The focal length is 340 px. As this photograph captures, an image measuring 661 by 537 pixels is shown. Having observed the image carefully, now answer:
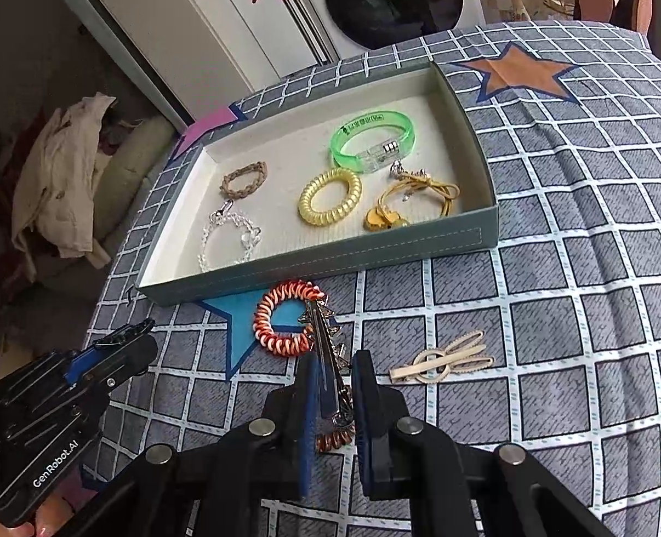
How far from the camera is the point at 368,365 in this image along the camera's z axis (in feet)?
0.34

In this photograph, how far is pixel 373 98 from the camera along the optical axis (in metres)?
0.32

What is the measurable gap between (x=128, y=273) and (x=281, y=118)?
0.855 feet

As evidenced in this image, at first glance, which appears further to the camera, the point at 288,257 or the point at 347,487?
the point at 288,257

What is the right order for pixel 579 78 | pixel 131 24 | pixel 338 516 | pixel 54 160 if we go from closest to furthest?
pixel 338 516, pixel 579 78, pixel 131 24, pixel 54 160

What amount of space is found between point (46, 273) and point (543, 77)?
5.472ft

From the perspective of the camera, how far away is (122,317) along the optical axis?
32.2cm

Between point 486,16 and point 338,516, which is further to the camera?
point 486,16

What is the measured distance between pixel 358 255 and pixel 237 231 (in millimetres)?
138

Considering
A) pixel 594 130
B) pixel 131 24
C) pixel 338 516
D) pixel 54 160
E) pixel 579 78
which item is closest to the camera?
pixel 338 516

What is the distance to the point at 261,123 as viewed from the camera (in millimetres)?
352

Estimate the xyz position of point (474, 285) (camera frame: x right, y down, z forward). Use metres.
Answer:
(0.082, 0.009, 0.179)

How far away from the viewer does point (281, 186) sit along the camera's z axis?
0.30 meters

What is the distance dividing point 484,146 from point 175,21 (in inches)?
40.51

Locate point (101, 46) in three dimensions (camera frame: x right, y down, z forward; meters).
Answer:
(-0.879, -0.862, 0.859)

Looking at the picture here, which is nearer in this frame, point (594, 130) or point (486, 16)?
point (594, 130)

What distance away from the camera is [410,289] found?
0.20m

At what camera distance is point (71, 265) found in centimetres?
104.0

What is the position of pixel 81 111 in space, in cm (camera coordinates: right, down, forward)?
(-98.5, -63.0, 95.7)

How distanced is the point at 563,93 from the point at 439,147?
0.498 feet

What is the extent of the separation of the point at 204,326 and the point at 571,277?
259mm

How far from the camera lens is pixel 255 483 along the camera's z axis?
0.194 ft

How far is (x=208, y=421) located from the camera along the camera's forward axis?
0.666 feet
